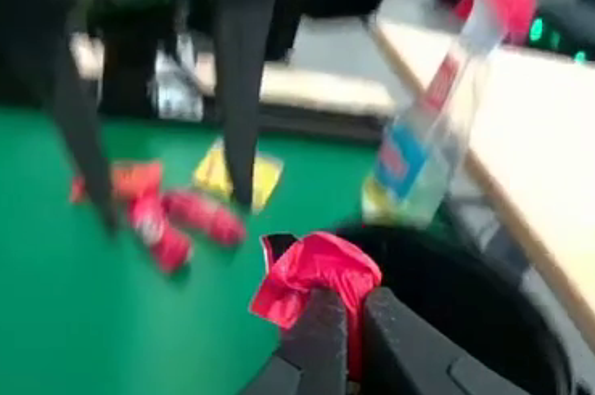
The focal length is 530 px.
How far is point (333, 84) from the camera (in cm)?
79.6
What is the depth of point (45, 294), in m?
0.402
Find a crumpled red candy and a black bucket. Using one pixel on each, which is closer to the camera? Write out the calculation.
Crumpled red candy: at (314, 273), depth ≈ 11.2 cm
Black bucket: at (459, 307), depth ≈ 38.8 cm
Comparison: 11.2 < 38.8
Closer: crumpled red candy
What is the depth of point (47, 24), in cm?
13.9
